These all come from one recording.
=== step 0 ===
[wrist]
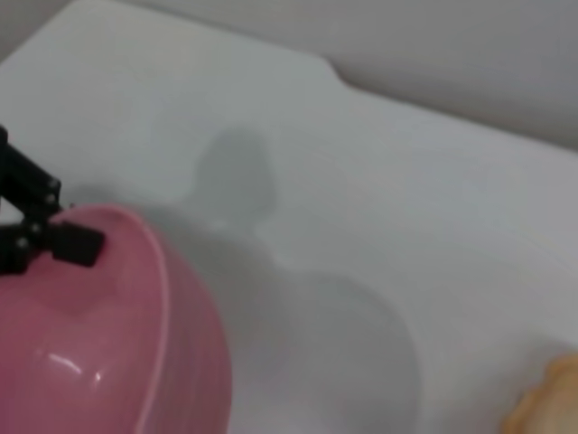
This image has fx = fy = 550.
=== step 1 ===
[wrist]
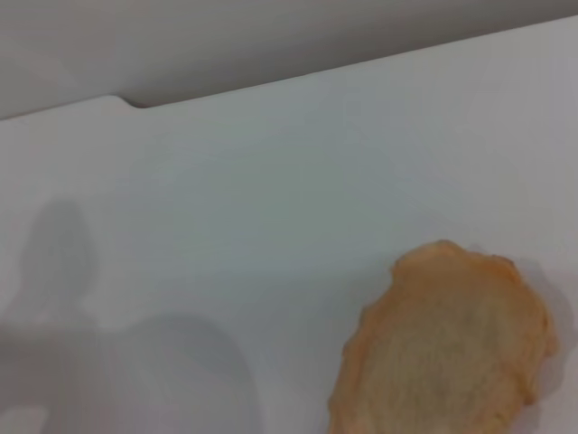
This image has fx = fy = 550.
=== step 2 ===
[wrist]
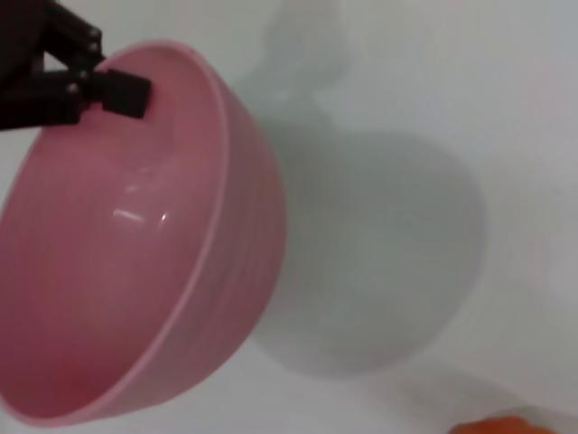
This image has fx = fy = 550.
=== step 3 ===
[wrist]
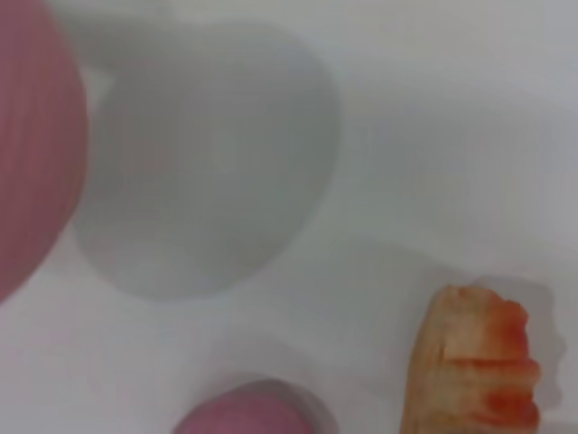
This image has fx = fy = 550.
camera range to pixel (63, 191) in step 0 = 48.4 centimetres
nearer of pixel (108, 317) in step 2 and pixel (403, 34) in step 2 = pixel (108, 317) in step 2
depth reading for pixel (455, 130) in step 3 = 24.6 centimetres
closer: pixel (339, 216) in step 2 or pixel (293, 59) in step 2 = pixel (339, 216) in step 2
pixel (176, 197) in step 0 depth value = 43.8 centimetres
